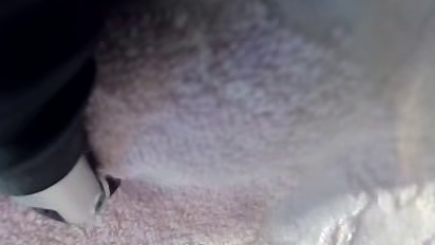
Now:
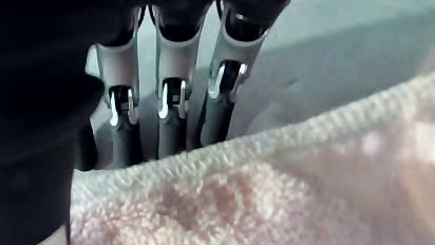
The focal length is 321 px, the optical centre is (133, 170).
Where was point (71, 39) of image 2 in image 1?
on the gripper
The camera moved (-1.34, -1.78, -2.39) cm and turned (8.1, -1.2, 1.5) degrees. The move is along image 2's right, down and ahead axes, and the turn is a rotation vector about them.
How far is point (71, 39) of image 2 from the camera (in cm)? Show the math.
Match in image 1: it moves with the camera, so can't triangulate
Estimated depth ≈ 5.1 cm
